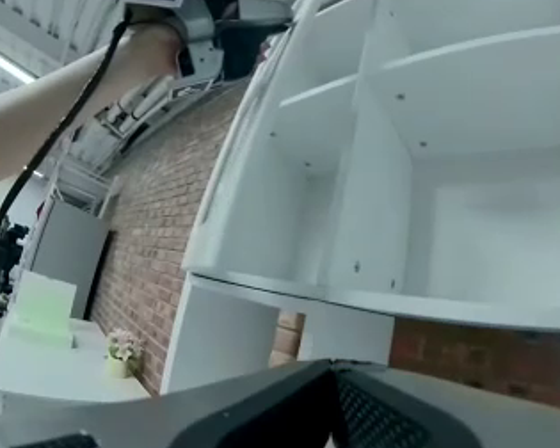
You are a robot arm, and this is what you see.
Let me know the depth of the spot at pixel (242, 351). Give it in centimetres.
roughly 52.6 centimetres
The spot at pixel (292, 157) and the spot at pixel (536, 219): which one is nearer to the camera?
the spot at pixel (536, 219)
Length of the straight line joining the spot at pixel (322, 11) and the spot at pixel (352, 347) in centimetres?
roughly 71.4 centimetres
